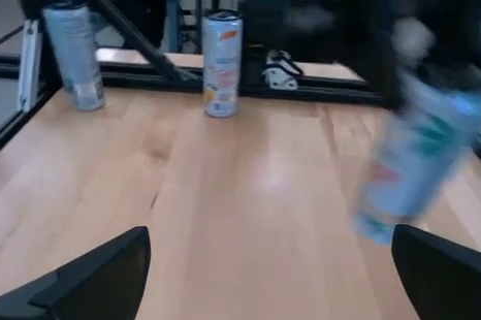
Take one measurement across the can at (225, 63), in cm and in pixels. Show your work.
True span: about 5.5 cm
Edge pixels: (203, 63), (239, 63)
Apparent span = 239 - 203 = 36 px
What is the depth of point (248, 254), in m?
0.358
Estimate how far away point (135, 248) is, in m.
0.091
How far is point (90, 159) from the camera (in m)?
0.461
